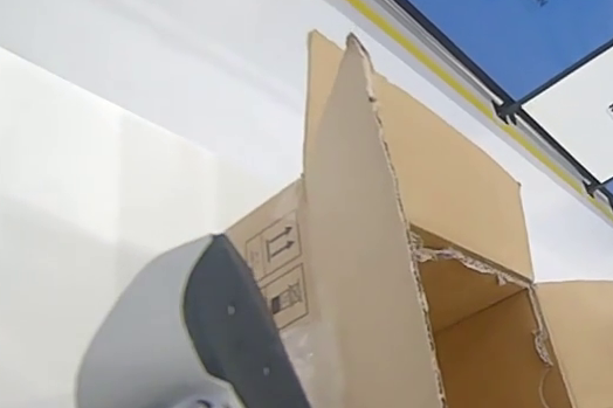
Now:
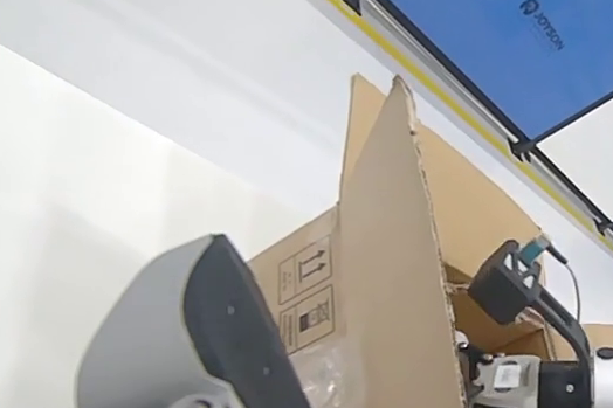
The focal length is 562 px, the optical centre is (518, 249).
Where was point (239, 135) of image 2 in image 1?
[210, 104]
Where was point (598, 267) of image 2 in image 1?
[588, 229]
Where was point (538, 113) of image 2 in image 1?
[522, 74]
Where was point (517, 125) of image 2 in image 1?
[501, 87]
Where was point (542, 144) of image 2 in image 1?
[527, 105]
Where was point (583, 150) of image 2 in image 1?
[569, 110]
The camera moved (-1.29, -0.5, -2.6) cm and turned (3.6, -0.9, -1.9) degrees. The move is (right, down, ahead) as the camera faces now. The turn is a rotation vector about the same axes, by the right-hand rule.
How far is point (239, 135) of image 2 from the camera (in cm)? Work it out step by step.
Same point in image 1: (210, 104)
Lens distortion: too large to triangulate
Depth ≈ 147.2 cm
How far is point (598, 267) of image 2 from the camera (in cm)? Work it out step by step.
Same point in image 1: (588, 229)
Lens distortion: small
Without the rotation = (588, 229) rotated by (-3.6, 0.9, 1.9) degrees = (597, 267)
Disparity in x = 597 - 598 = -1 px, too small to triangulate
Depth ≈ 392.4 cm
